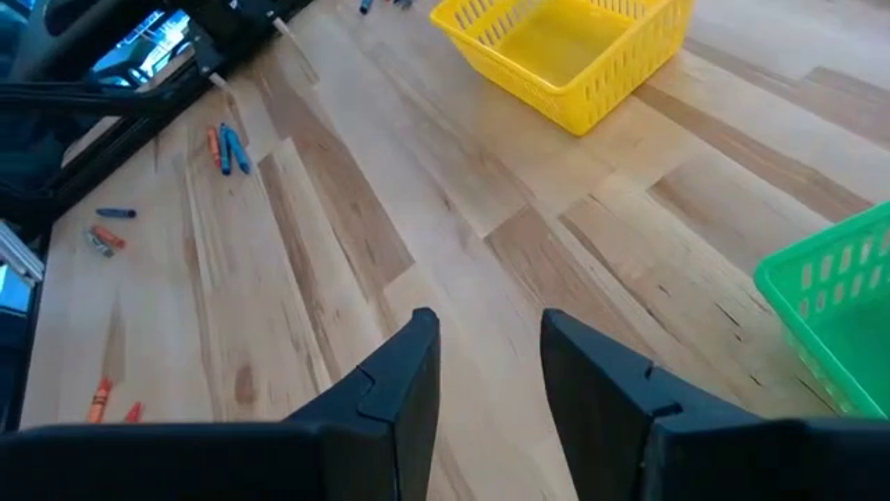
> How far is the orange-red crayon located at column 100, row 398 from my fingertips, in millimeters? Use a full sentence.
The gap from the gripper tips to the orange-red crayon located at column 100, row 398 is around 428 millimeters.
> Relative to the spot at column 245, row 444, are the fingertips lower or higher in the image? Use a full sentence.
The fingertips are higher in the image.
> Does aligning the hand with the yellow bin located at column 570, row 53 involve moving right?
Yep.
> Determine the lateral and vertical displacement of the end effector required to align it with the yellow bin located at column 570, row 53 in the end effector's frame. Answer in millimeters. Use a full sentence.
The alignment correction needed for the yellow bin located at column 570, row 53 in gripper coordinates is 74 millimeters to the right and 75 millimeters up.
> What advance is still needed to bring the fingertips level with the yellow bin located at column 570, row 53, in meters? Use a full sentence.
The approach depth from the fingertips to the yellow bin located at column 570, row 53 is about 0.261 meters.
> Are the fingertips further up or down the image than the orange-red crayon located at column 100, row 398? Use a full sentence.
In the image, the fingertips appear further up.
